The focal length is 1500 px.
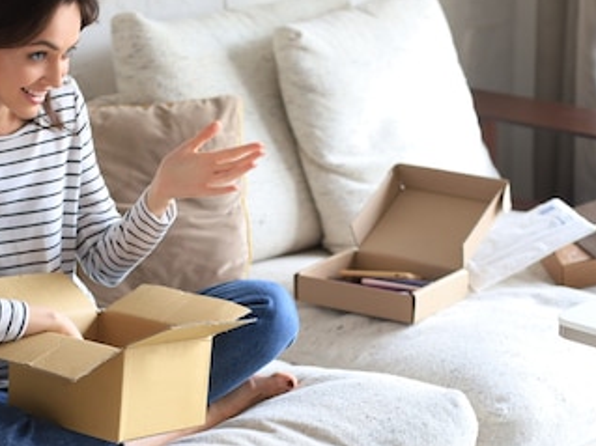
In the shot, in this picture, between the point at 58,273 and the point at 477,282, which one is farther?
the point at 477,282

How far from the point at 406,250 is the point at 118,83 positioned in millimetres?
642

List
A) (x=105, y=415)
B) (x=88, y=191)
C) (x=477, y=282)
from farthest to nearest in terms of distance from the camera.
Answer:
1. (x=477, y=282)
2. (x=88, y=191)
3. (x=105, y=415)

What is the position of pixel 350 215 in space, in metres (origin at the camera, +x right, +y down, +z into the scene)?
(0.10, -0.01, 2.97)

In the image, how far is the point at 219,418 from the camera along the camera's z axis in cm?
229

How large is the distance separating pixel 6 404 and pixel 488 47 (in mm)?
2220

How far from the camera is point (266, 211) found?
9.60ft

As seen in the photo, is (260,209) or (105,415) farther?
(260,209)

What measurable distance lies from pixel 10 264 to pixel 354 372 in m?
0.58

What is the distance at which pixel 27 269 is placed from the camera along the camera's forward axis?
2228mm

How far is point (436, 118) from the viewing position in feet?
10.3

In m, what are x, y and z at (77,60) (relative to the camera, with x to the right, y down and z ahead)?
(-0.44, -0.33, 3.02)

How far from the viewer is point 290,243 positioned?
3.00m

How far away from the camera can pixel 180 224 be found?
263 centimetres

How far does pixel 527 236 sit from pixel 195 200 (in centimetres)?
65

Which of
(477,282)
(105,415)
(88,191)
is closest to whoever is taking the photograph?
(105,415)

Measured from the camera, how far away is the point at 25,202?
7.27ft

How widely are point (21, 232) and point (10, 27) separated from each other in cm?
33

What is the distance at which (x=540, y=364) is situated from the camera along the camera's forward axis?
2430 millimetres

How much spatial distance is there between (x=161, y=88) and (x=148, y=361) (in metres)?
0.98

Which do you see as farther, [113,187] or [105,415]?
[113,187]

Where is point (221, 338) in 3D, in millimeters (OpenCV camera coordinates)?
(-115, 175, 2259)

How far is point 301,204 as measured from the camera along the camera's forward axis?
9.84 ft
